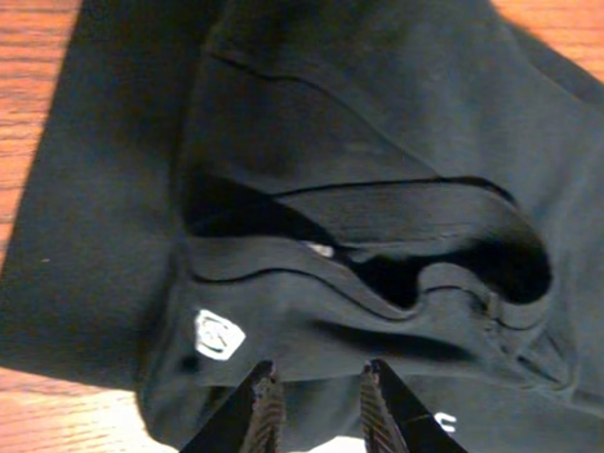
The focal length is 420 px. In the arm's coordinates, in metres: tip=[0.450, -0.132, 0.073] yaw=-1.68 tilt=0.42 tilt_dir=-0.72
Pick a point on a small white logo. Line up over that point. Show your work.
Small white logo: at (220, 336)
Going straight down, the gripper lands at: (282, 312)
Offset right in the picture ≈ -0.021 m
Offset up in the picture ≈ -0.006 m
Picture right, in the arm's axes = (cos(yaw), sin(yaw)) = (cos(-1.68), sin(-1.68)) = (-0.109, -0.994)
Picture up, in the arm's axes = (-sin(yaw), cos(yaw)) = (0.994, -0.109)
Move = offset right * picture right + offset up * picture up = -0.021 * (-0.109, -0.994) + (-0.006) * (0.994, -0.109) = (-0.004, 0.022) m
Goal = tip + move = (0.450, -0.132) + (-0.004, 0.022) = (0.446, -0.110) m
Distance to move = sqrt((-0.004)^2 + 0.022^2) = 0.022 m
Lined up before moving (within 0.02 m)? 0.022 >= 0.02, so no
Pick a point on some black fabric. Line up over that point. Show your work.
Black fabric: at (386, 133)
Going straight down, the gripper lands at: (282, 312)
Offset right in the picture ≈ 0.044 m
Offset up in the picture ≈ 0.065 m
Picture right, in the arm's axes = (cos(yaw), sin(yaw)) = (cos(-1.68), sin(-1.68)) = (-0.109, -0.994)
Picture up, in the arm's axes = (-sin(yaw), cos(yaw)) = (0.994, -0.109)
Move = offset right * picture right + offset up * picture up = 0.044 * (-0.109, -0.994) + 0.065 * (0.994, -0.109) = (0.060, -0.051) m
Goal = tip + move = (0.450, -0.132) + (0.060, -0.051) = (0.510, -0.183) m
Distance to move = sqrt(0.060^2 + (-0.051)^2) = 0.079 m
Lined up before moving (within 0.02 m)? 0.079 >= 0.02, so no
